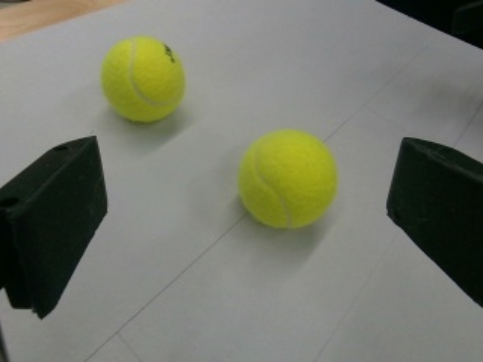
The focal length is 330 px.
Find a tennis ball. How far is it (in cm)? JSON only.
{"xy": [142, 70], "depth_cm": 23.7}
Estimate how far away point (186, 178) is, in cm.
25.3
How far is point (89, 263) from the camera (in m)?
0.20
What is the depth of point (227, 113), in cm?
30.2
